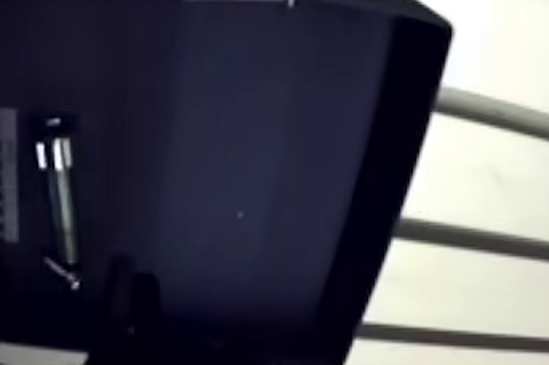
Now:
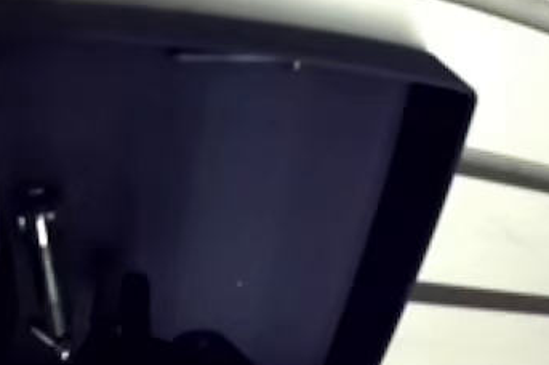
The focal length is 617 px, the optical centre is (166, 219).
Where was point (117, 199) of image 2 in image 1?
[127, 131]
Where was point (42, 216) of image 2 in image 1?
[58, 141]
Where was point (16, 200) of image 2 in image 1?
[35, 130]
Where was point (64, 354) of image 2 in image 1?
[75, 284]
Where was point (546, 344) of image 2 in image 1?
[535, 290]
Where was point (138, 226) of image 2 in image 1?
[146, 157]
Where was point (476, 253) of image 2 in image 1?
[463, 193]
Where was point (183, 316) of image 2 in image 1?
[187, 246]
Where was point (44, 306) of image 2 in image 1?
[56, 235]
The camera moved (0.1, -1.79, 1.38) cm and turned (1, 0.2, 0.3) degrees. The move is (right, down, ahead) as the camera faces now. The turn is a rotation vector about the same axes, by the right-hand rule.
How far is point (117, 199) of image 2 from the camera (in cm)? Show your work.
Match in image 1: (127, 131)
Lens distortion: small
With the camera's turn undone = (127, 131) rotated by (-1, -0.2, -0.3) degrees = (124, 142)
Disparity in y = 142 - 199 = -57 px
Pixels from centre = 142 - 219 = -77 px
Depth = (focal length * move down - pixels from centre * move ahead) / disparity = (617 * (-1.79) - (-77) * 1.38) / (-57) = (-1104.43 - (-106.26)) / (-57) = -998.17 / (-57) = 17.5 cm
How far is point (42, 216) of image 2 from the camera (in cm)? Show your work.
Match in image 1: (58, 141)
Lens distortion: small
With the camera's turn undone = (58, 141) rotated by (-1, -0.2, -0.3) degrees = (56, 152)
Disparity in y = 152 - 216 = -64 px
Pixels from centre = 152 - 219 = -67 px
Depth = (focal length * move down - pixels from centre * move ahead) / disparity = (617 * (-1.79) - (-67) * 1.38) / (-64) = (-1104.43 - (-92.46)) / (-64) = -1011.97 / (-64) = 15.8 cm
